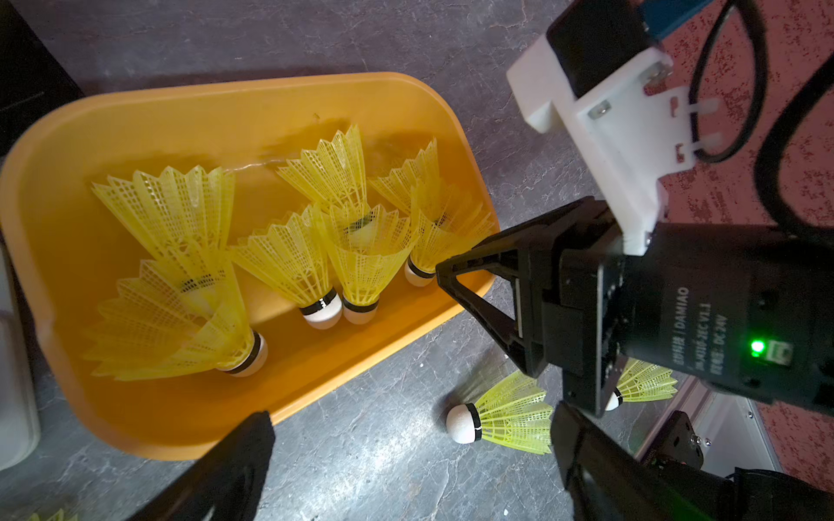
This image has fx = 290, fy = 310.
After going 9 inches forward, am I still short of the gripped shuttlecock seen at (508, 418)? True or false?
False.
On which side, left or right, of the fingers is the yellow shuttlecock seen at (369, 241)?
Left, I think.
Measured only along the gripper's pointing direction, how far away from the fingertips is the yellow shuttlecock seen at (369, 241), in inches?
Still 5.4 inches.
